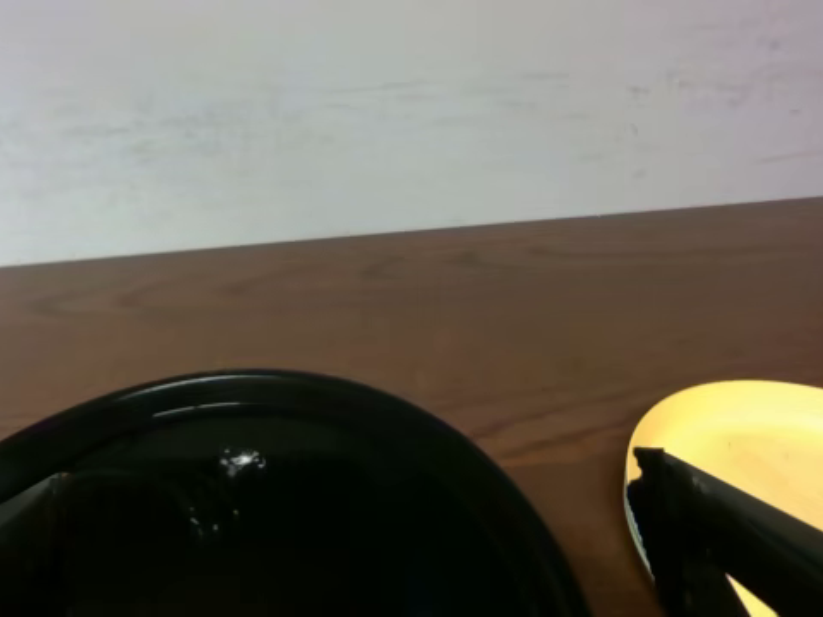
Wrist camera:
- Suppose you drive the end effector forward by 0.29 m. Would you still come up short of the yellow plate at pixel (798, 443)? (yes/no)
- No
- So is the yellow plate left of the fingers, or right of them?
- I'm going with right.
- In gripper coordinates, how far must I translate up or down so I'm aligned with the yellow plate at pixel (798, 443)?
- The gripper should go 0.121 m down.
